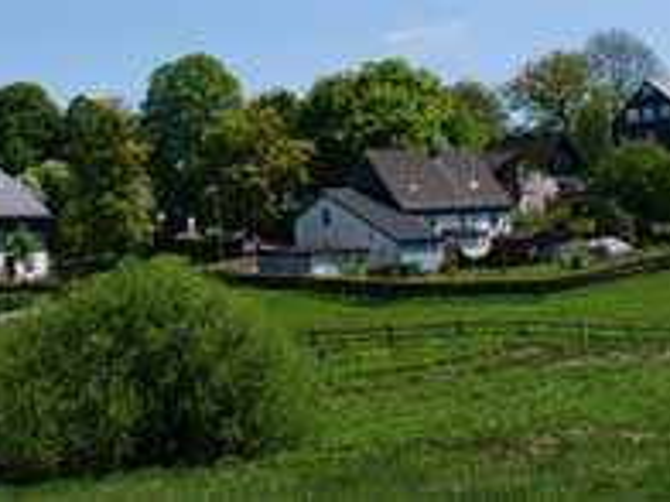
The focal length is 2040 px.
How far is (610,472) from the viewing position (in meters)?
22.3

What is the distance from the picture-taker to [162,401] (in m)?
29.1

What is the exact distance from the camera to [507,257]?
75.2 m

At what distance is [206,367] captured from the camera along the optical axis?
29.1 m

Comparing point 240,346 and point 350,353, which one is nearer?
point 240,346

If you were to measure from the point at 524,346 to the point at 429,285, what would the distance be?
54.5 ft

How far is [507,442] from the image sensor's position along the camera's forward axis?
2849 cm

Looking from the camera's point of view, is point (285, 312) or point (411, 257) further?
point (411, 257)

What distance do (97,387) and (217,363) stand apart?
69.5 inches

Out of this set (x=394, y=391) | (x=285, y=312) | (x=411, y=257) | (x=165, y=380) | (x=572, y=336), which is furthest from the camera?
(x=411, y=257)

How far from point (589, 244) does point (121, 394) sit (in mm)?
49397

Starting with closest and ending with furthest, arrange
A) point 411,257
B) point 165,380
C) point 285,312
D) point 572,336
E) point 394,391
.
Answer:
point 165,380 < point 394,391 < point 572,336 < point 285,312 < point 411,257

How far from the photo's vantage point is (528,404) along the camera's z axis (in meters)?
34.0

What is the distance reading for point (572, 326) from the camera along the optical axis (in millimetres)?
49338

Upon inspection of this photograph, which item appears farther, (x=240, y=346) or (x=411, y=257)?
(x=411, y=257)

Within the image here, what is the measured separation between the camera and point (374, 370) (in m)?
44.8

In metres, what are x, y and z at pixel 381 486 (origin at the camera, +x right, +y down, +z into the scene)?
(0.52, 2.68, 23.24)

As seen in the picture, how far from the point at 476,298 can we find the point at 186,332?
3205 centimetres

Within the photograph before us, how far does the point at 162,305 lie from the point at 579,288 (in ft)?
109

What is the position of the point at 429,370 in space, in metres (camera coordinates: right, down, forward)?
(1.99, 2.54, 43.53)

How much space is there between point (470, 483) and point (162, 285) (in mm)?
8434

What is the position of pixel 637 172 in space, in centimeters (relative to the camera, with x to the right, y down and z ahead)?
(1160, -302, 7921)

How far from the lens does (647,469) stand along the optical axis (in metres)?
22.3
